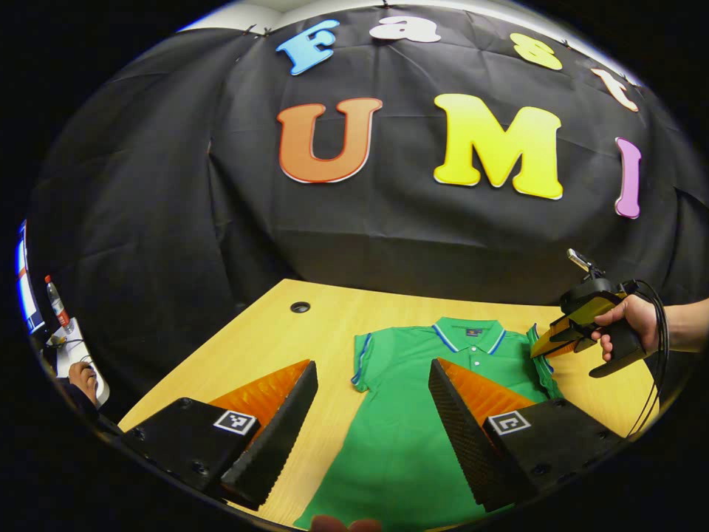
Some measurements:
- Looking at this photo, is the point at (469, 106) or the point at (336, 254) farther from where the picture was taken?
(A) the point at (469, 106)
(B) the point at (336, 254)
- B
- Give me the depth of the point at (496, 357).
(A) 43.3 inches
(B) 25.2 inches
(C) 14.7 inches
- C
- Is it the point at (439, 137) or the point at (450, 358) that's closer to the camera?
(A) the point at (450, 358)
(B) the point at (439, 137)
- A
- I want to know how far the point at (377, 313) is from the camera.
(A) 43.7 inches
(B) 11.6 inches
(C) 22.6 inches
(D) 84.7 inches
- C
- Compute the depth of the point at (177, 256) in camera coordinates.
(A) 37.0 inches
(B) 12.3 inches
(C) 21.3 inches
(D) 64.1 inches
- C
